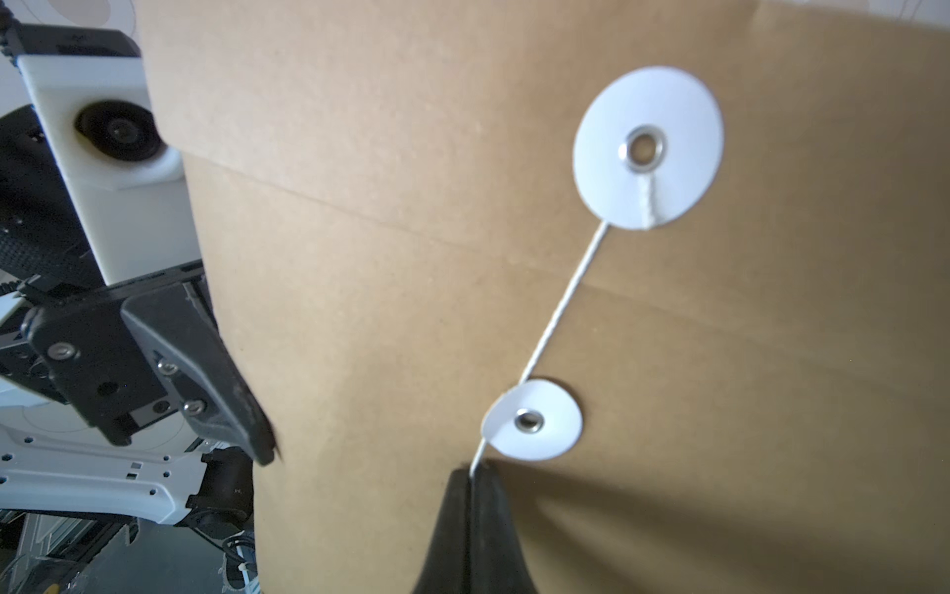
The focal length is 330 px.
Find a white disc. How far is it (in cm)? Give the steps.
Position in the image: (532, 423)
Edge pixels: (504, 394), (563, 453)
Size in the image = √((563 - 504)² + (453 - 394)²) = 83 px
Actual size ≈ 1.8 cm
Depth = focal length × actual size / size in the image = 330 × 1.8 / 83 = 7.2 cm
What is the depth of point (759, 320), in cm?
5.5
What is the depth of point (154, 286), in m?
0.14
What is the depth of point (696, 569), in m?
0.08
